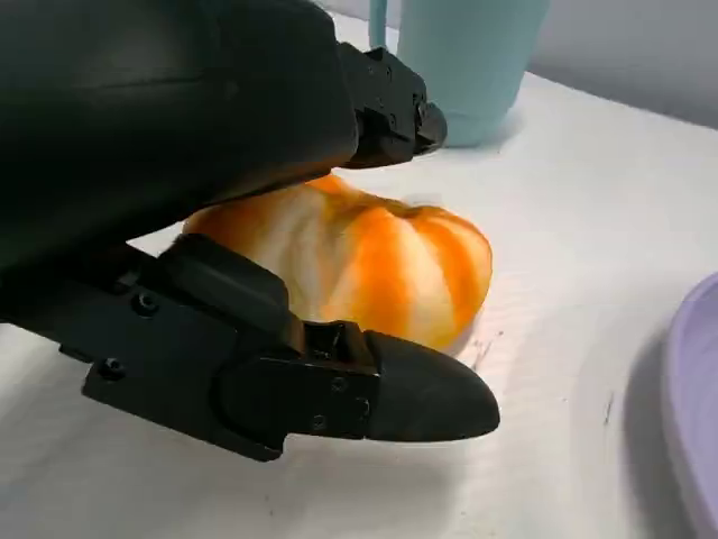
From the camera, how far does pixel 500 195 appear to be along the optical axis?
22.4 cm

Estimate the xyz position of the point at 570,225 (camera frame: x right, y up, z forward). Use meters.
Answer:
(0.098, 0.022, 0.211)

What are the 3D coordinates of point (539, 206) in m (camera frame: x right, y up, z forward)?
(0.087, 0.033, 0.220)

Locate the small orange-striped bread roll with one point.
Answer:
[370,265]

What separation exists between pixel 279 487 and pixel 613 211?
20.1 centimetres

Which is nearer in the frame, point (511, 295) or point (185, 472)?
point (185, 472)

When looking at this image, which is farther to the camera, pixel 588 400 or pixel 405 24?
pixel 405 24

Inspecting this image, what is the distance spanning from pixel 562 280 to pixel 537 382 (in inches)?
2.14

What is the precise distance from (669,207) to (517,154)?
0.273 feet

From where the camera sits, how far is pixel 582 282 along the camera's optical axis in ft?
0.602

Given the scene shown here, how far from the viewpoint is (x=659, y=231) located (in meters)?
0.213

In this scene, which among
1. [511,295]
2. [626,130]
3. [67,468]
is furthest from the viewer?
[626,130]

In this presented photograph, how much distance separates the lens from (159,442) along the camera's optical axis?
12.5 centimetres

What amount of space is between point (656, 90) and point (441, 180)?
22.5 centimetres

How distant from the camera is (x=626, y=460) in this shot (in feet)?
0.431

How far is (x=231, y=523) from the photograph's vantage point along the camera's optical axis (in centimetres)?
11.2

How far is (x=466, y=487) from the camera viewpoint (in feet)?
0.402

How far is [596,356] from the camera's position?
157 millimetres
